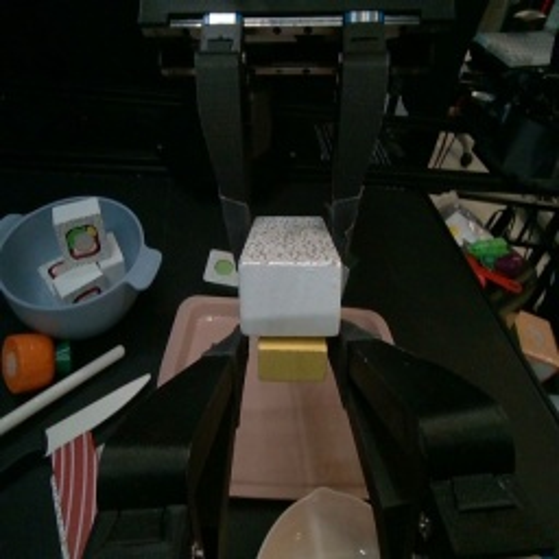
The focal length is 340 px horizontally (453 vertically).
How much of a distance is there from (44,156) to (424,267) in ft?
1.798

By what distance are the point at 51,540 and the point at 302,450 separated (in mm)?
187

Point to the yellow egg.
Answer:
(291, 359)

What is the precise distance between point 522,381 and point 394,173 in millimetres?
304

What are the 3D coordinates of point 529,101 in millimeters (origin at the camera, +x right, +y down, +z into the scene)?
(419, -229, 570)

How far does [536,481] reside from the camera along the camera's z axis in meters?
0.307

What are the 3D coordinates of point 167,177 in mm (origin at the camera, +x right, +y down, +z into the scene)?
(-166, -116, 501)

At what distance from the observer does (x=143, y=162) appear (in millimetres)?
505

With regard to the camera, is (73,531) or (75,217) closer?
(73,531)

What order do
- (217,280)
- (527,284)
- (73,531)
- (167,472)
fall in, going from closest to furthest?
1. (167,472)
2. (73,531)
3. (217,280)
4. (527,284)

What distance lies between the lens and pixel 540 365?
3.400 ft

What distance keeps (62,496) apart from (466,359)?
384mm

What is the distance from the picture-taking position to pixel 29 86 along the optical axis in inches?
23.69

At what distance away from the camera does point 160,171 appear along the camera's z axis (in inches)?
19.80

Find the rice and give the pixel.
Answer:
(291, 276)

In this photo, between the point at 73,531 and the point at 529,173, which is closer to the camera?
the point at 73,531

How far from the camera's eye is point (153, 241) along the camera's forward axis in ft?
1.385

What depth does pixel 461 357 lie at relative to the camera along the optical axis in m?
0.379

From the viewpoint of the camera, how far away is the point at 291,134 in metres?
0.609
